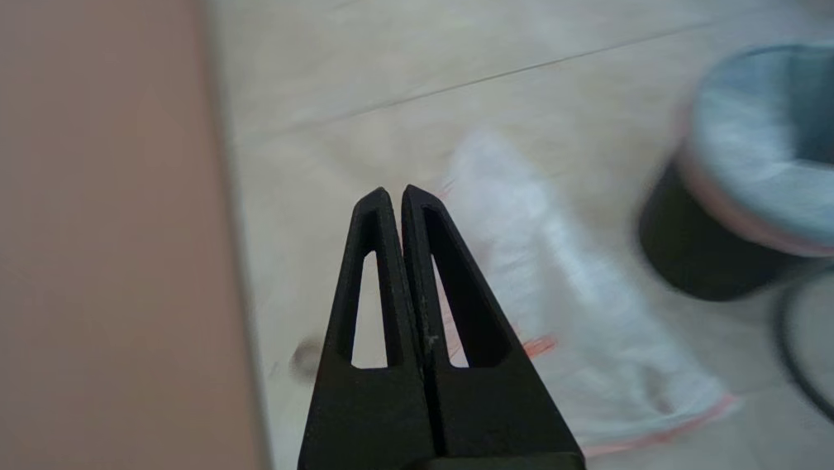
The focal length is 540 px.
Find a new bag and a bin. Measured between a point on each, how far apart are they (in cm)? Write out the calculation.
New bag: at (564, 314), depth: about 64.5 cm
Bin: at (697, 256), depth: about 70.3 cm
Difference in the image plane: about 20.9 cm
Depth difference = 70.3 - 64.5 = 5.8 cm
Distance = sqrt(difference in the image plane^2 + depth difference^2) = sqrt(20.9^2 + 5.8^2) = 21.7 cm
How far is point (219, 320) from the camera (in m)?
0.721
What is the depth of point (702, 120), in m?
0.588
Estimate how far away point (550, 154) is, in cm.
93.8
